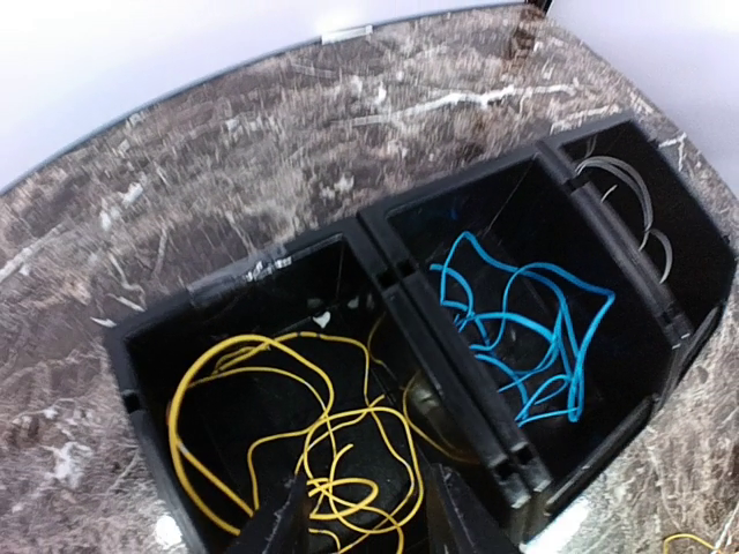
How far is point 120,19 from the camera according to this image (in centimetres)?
23.6

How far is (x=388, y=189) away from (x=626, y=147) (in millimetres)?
190

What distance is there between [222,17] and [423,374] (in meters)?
0.350

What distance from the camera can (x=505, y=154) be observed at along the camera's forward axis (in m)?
0.197

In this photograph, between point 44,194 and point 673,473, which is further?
point 44,194

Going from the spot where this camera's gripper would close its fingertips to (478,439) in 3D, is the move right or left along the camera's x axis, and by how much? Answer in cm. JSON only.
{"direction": "right", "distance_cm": 4.1}

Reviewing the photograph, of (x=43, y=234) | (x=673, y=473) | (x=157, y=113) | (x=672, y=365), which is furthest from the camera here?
(x=157, y=113)

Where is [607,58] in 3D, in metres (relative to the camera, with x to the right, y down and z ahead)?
(0.390, -0.346, 0.471)

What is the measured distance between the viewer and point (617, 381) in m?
0.203

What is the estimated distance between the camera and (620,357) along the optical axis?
0.195 m

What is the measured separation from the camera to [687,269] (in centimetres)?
23.5

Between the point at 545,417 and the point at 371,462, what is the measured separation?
109 millimetres

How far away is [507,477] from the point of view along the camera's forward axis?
129 mm

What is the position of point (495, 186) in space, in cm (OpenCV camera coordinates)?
(7.5, -5.1, 20.5)

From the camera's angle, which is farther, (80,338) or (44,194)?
(44,194)

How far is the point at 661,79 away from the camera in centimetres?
41.2

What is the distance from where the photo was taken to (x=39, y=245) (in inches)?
9.11

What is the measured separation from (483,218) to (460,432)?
0.455 ft

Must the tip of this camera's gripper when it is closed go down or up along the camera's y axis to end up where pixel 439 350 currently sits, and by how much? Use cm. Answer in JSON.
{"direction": "up", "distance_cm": 2.7}

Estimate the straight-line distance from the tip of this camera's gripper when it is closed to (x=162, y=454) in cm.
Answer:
8.0

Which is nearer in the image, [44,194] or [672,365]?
[672,365]

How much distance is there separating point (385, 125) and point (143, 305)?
224 millimetres

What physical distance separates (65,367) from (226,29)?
0.319 m

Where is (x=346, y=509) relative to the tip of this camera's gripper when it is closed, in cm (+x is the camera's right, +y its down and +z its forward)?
(-0.9, 6.7, 9.1)

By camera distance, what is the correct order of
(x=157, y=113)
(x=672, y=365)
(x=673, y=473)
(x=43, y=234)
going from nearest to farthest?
(x=672, y=365)
(x=673, y=473)
(x=43, y=234)
(x=157, y=113)

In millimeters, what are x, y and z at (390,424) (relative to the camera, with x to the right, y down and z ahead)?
(17, 79, 205)

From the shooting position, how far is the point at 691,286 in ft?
0.775
